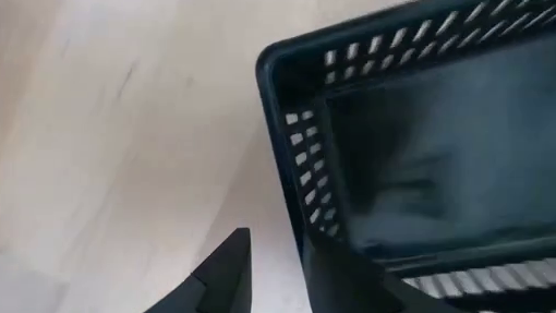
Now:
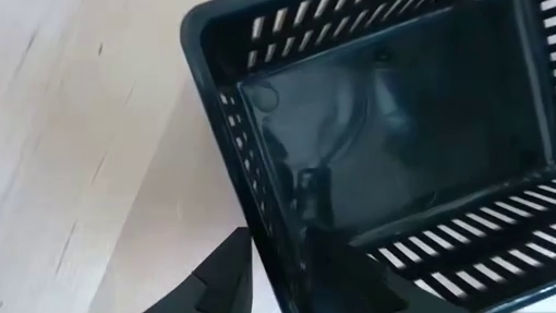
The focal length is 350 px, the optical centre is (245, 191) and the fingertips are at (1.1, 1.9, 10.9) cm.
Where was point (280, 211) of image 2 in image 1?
[343, 221]
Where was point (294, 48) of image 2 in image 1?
[375, 68]
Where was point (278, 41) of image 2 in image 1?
[356, 64]
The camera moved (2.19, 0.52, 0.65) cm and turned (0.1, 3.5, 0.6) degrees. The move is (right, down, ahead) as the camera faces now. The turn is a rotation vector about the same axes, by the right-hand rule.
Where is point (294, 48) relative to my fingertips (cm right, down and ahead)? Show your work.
In image 1: (375, 68)
Lens distortion: small
Without the rotation = (375, 68) rotated by (-0.1, -3.5, -0.6) degrees = (350, 70)
Shift in x = 350 - 294 = 56 px
Pixels from centre = 350 - 245 = 105 px
Depth = (focal length * move right - pixels from centre * move ahead) / shift = (350 * 2.19 - 105 * 0.65) / 56 = (766.5 - 68.25) / 56 = 698.25 / 56 = 12.5 cm
Right of the camera = (x - centre x) * depth / focal length = (294 - 245) * 12.5 / 350 = 1.8 cm
Down from the camera = (y - centre y) * depth / focal length = (48 - 191) * 12.5 / 350 = -5.1 cm
From the fingertips = (right, down, depth) - fingertips = (1.8, -5.1, 12.5) - (1.1, 1.9, 10.9) = (0.7, -7.0, 1.6) cm
Between the fingers? no
